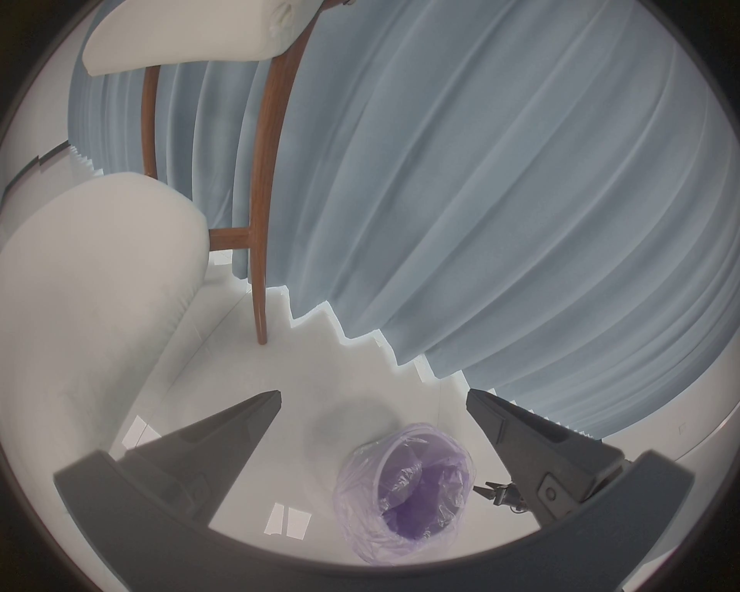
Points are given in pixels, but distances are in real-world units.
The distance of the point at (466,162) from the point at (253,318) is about 67.9cm.
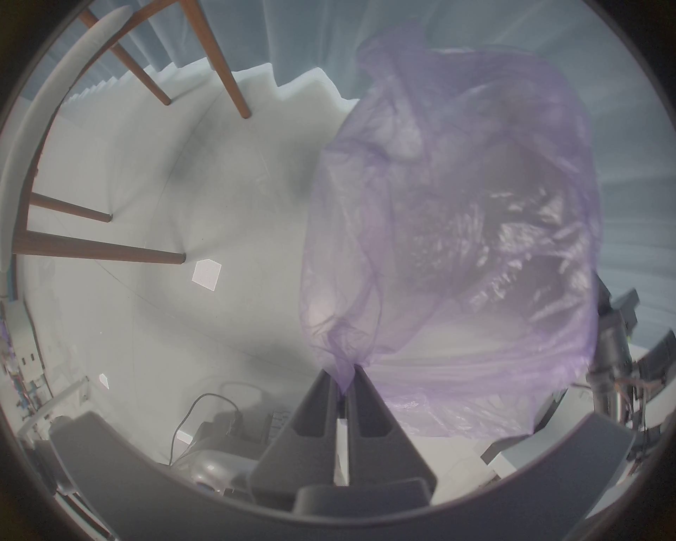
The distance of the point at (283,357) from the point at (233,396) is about 22.1cm.
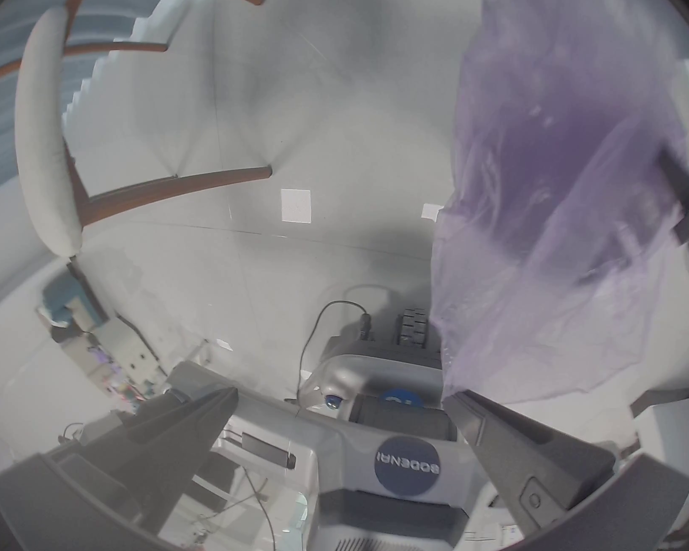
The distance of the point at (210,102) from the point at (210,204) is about 28.9cm.
